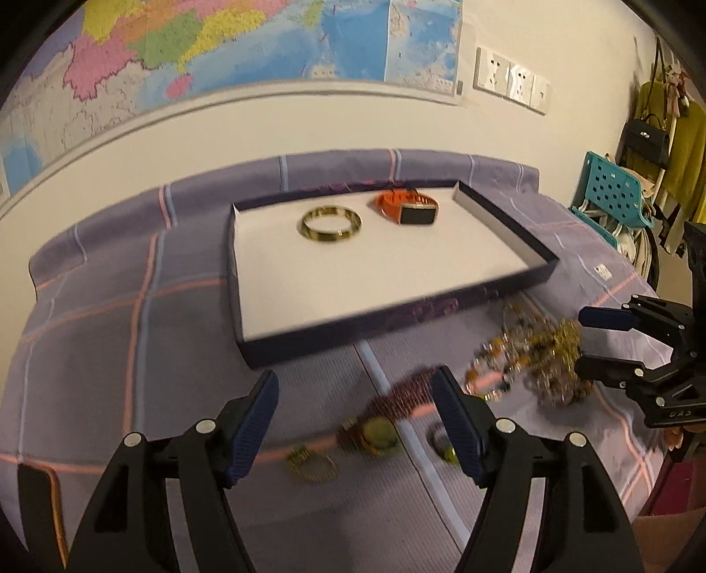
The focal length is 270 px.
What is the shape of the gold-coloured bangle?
The gold-coloured bangle is ring-shaped.
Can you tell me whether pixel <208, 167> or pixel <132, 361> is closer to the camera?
pixel <132, 361>
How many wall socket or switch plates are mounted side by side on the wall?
Three plates
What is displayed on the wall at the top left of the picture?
A colourful map
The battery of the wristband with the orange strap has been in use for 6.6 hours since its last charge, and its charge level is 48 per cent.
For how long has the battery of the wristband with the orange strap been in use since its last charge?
6.6 hours
